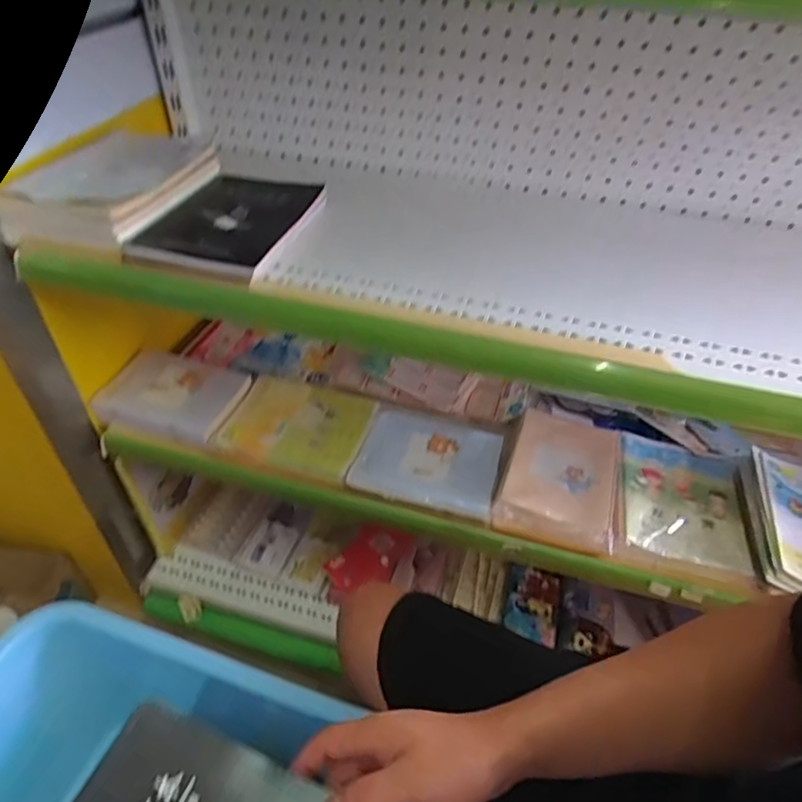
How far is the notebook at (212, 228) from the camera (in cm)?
62.8
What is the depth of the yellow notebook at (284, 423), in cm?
77.8
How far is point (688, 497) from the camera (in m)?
0.700
